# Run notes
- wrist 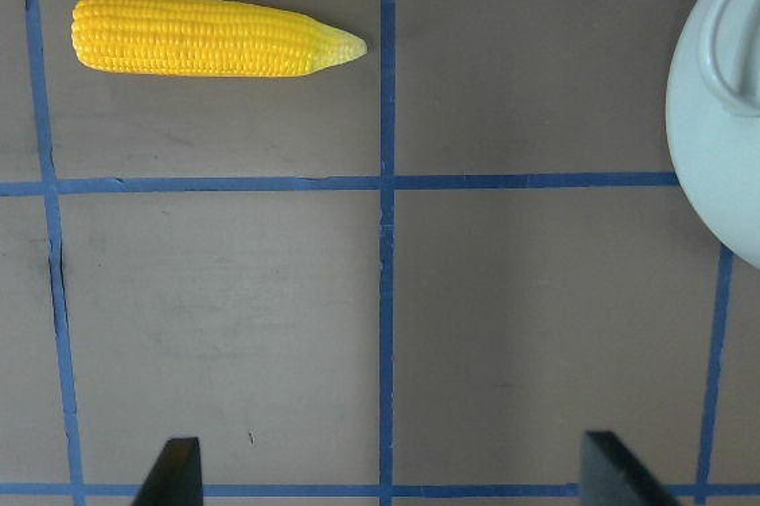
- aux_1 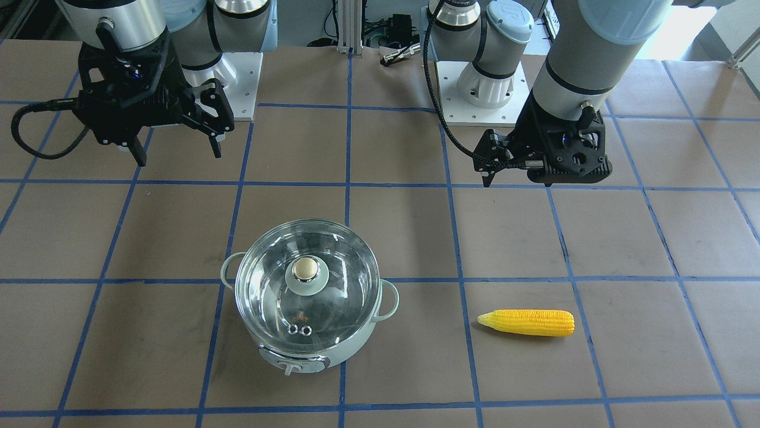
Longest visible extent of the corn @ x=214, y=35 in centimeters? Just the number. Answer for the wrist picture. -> 18.1
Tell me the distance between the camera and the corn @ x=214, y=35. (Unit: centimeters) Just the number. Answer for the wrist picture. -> 37.6
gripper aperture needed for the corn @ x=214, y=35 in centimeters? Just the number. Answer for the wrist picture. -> 4.6
